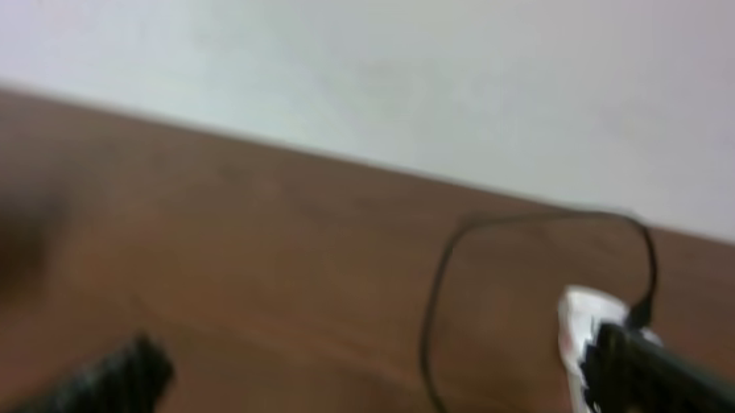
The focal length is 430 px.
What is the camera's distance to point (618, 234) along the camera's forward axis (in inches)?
21.10

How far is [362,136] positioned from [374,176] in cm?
5.9

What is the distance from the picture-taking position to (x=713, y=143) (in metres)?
0.488

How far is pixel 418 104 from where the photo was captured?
1.840 ft

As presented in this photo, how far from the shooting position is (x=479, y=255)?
48.3 cm

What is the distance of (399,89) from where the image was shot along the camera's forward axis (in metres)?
0.557

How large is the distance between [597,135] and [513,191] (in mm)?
124

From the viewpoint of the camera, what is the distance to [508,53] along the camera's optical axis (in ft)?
1.632

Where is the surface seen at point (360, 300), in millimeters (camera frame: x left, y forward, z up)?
(6, 416, -91)

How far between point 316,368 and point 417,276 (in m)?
0.148

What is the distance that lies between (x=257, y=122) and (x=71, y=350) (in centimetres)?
39.5

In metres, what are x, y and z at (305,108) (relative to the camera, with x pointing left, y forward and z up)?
(0.088, 0.612, 0.139)

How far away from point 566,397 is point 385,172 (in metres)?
0.362

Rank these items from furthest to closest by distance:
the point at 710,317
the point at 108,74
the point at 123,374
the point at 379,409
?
the point at 108,74 → the point at 710,317 → the point at 379,409 → the point at 123,374

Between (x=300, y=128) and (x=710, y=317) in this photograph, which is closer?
(x=710, y=317)

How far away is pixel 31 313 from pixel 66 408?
399mm

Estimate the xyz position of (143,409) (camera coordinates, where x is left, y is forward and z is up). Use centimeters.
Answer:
(4.7, 8.9, -4.3)

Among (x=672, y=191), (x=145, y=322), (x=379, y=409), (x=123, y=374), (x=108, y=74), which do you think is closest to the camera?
(x=123, y=374)

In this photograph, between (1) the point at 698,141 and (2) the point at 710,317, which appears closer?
(2) the point at 710,317

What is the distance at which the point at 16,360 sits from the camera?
33.6cm

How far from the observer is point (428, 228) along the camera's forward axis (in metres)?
0.514

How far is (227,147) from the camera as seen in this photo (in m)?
0.639

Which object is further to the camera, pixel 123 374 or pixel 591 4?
pixel 591 4
